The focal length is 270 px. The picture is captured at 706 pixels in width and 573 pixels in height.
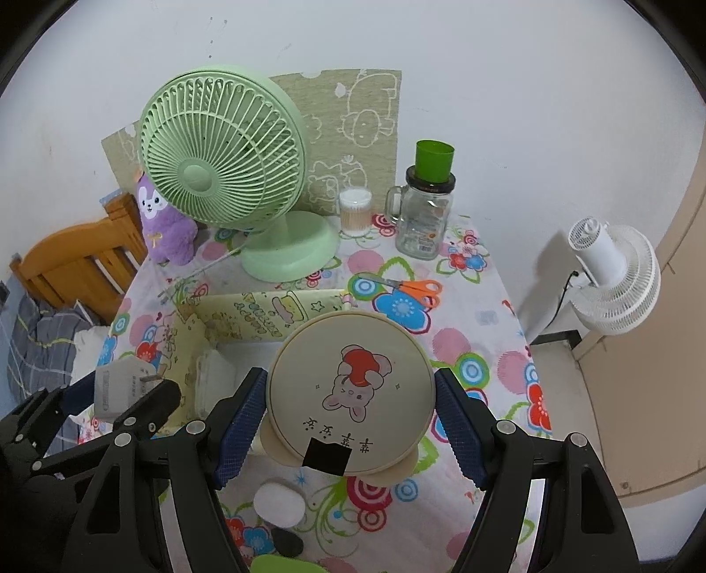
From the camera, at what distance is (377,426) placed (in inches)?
4.07

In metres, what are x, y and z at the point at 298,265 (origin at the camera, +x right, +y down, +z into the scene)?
(-0.083, -0.057, 0.417)

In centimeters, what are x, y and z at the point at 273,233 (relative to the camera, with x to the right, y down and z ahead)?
(-12.4, -11.0, 41.5)

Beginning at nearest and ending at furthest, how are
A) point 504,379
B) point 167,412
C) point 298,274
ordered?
point 167,412 < point 504,379 < point 298,274

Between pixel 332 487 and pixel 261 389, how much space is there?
0.684 ft

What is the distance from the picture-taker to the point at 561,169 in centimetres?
41.2

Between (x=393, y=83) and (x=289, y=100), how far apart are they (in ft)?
0.798

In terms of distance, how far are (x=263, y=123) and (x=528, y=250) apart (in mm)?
695

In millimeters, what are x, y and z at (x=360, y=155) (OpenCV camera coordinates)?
(17, -259, 431)

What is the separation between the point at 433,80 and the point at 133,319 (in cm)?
65.8

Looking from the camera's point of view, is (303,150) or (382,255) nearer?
(303,150)

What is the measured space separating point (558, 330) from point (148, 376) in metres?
1.448

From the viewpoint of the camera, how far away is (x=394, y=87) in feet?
1.081

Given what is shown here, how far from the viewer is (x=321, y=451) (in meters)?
0.099

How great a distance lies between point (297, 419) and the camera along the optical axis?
105 mm

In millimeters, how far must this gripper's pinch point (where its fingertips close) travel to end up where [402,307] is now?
260

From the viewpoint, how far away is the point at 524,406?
275 mm

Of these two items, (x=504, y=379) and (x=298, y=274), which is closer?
(x=504, y=379)

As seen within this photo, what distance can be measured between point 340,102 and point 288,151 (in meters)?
0.223

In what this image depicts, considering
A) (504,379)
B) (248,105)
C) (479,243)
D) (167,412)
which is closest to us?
(167,412)

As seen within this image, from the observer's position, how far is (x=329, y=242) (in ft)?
1.467

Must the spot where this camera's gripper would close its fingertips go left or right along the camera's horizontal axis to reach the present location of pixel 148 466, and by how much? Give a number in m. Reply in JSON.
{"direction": "left", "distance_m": 0.065}

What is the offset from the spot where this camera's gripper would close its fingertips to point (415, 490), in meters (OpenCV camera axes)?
(0.067, 0.163, 0.101)

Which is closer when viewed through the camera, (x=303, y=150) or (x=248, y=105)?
(x=248, y=105)

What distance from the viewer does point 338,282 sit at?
0.409 meters

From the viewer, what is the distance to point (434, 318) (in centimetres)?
36.4

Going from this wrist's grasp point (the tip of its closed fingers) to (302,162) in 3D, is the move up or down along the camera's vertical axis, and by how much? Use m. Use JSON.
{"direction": "up", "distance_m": 0.175}
